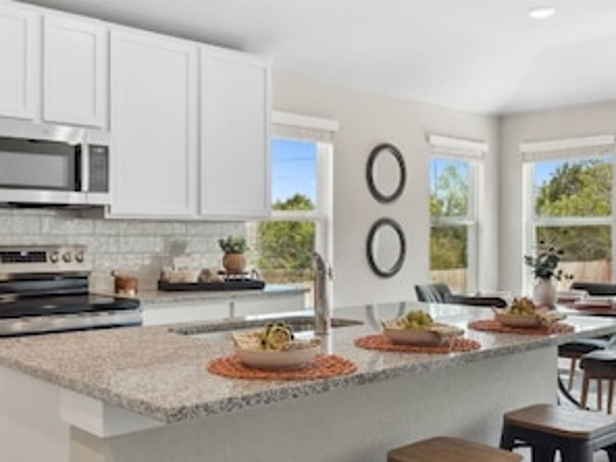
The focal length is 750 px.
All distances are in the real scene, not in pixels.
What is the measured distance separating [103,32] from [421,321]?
2.61 m

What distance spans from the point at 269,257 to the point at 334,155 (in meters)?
0.93

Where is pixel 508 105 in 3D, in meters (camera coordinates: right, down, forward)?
(1.80, -1.13, 6.81)

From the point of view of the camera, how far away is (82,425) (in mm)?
1697

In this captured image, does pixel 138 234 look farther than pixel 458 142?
No

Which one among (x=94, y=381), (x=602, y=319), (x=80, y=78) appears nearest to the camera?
(x=94, y=381)

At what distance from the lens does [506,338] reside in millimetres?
2443

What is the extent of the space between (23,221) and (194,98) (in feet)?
3.88

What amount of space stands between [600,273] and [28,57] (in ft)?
16.5

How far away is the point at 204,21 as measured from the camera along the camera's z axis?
439cm

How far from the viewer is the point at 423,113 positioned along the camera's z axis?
6.32 meters

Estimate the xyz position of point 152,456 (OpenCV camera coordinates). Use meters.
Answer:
(-0.37, 0.54, 1.80)

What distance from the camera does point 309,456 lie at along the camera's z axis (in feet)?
7.21

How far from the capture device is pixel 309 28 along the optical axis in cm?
470

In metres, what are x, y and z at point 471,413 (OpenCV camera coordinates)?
(0.59, 0.66, 2.74)

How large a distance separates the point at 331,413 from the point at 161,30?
291cm

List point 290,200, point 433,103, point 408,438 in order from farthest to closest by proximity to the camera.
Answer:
point 433,103 > point 290,200 > point 408,438

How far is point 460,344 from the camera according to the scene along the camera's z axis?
7.38ft

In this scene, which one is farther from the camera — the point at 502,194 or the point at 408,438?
the point at 502,194

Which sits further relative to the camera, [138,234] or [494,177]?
[494,177]

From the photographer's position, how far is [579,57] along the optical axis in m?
5.76

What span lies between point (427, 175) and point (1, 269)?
3.66 metres

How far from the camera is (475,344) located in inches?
89.3
